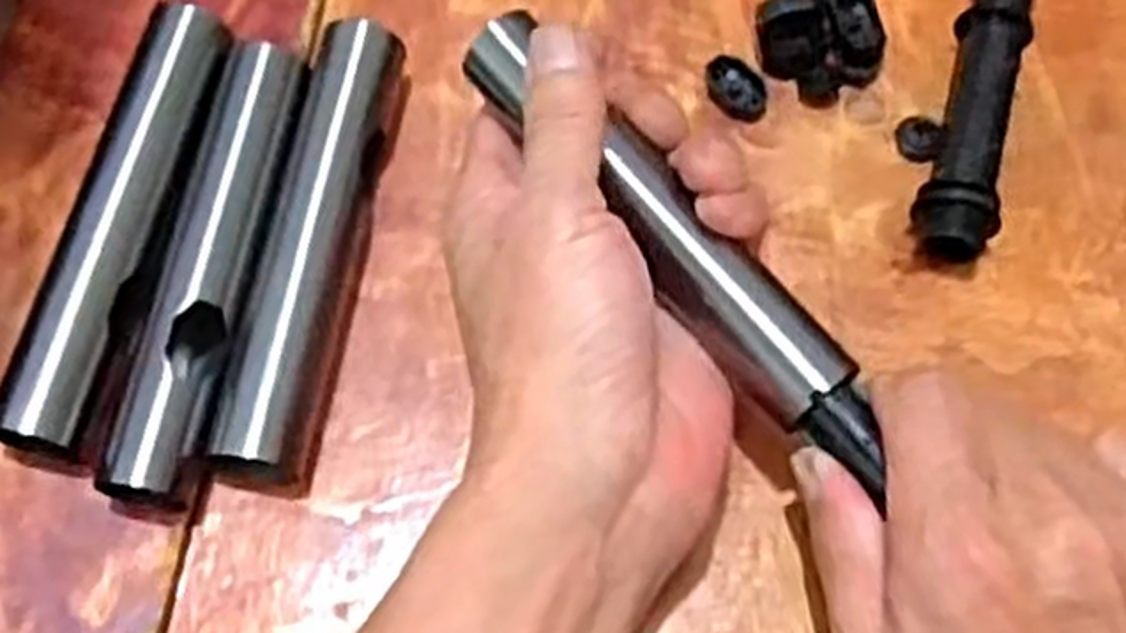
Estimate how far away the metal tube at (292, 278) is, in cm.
39.6
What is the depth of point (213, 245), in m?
0.382
